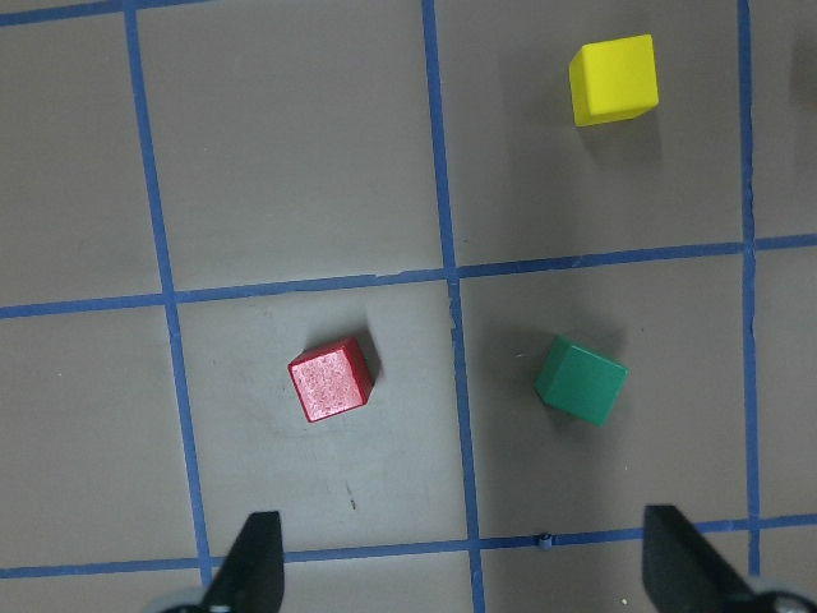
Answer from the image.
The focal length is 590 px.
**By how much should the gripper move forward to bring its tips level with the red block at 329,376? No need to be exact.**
29 cm

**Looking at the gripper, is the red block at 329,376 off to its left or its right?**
Left

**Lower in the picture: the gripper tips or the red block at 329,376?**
The gripper tips

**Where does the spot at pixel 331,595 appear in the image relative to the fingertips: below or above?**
Below

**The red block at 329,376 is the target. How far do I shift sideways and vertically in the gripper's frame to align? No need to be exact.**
8 cm left, then 3 cm down

